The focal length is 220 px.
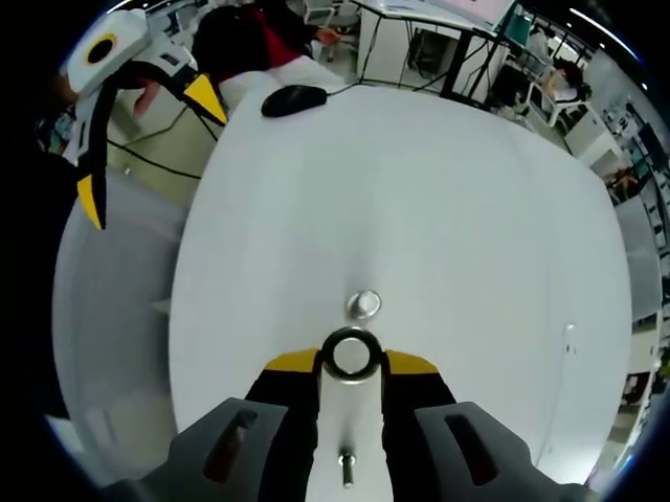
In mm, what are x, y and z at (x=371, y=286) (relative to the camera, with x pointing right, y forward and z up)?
(29, 221, -30)

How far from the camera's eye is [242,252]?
229 mm

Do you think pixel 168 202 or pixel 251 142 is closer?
pixel 168 202

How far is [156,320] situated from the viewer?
199mm

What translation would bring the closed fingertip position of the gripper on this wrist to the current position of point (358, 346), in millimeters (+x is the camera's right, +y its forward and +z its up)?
(12, 78, -26)

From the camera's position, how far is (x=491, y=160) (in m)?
0.282

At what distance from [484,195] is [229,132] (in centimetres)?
40.1

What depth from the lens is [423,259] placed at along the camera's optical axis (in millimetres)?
230

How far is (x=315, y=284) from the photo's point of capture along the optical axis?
220 mm

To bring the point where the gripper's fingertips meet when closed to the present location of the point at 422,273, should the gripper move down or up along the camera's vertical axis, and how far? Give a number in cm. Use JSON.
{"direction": "up", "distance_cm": 4.3}

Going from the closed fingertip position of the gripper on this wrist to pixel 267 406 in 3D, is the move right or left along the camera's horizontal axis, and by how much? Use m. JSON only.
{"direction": "left", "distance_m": 0.028}

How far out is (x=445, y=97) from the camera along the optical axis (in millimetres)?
564

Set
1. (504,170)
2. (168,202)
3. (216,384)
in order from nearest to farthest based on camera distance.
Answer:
(216,384), (168,202), (504,170)

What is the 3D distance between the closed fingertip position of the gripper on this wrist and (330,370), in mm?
14

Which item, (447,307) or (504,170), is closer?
(447,307)

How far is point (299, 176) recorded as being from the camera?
25.8 centimetres

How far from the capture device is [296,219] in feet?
0.791

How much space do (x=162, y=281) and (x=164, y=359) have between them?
102mm

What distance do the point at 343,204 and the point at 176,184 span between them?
1292 millimetres

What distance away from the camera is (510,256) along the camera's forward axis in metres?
0.234

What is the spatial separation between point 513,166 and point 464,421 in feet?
1.354

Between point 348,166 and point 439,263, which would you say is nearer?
point 439,263

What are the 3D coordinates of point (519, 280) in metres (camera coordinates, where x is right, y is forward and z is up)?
(0.235, 0.224, -0.033)

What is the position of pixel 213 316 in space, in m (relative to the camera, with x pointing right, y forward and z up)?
(-0.141, 0.207, -0.066)

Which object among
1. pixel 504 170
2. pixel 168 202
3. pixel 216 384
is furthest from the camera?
pixel 504 170

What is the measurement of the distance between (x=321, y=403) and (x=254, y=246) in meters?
0.180

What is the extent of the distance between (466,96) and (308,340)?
1956 millimetres
